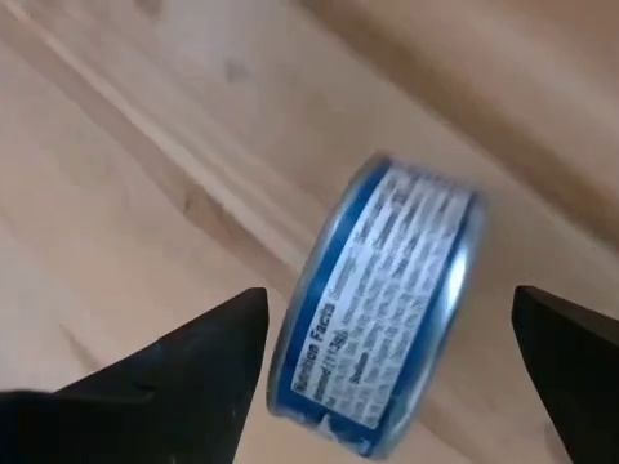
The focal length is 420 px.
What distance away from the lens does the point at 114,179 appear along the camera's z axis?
220 mm

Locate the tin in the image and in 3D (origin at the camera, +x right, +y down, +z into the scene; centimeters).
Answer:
(379, 303), at (1.6, 1.6, 9.3)

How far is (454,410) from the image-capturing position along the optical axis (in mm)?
164

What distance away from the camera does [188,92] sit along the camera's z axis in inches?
8.12

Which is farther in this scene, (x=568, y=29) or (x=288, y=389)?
(x=568, y=29)

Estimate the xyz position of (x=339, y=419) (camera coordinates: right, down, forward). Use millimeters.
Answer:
(7, 44, 98)

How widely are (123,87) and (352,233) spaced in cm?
17.4

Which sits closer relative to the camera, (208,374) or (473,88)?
(208,374)

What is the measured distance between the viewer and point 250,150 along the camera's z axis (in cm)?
19.5

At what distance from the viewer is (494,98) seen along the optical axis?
0.523 feet

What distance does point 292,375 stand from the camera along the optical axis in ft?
0.330

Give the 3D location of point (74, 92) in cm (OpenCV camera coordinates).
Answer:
(-12.0, -7.2, 22.9)

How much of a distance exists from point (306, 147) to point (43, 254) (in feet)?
0.506

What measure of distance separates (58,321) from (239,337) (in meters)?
0.186

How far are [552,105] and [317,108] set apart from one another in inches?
3.77

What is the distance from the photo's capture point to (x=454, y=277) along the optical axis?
0.302ft

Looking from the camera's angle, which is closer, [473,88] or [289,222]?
[473,88]

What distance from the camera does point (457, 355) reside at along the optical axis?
163 millimetres
